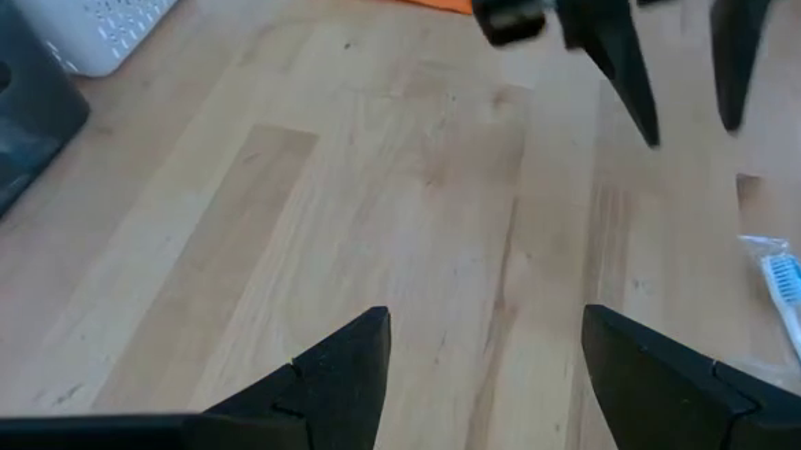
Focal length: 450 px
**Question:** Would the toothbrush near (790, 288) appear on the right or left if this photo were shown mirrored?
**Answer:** Left.

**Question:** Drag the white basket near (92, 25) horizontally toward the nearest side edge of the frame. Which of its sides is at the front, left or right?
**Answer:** Left.

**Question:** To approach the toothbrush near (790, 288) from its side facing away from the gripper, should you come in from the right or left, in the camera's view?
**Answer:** Right.

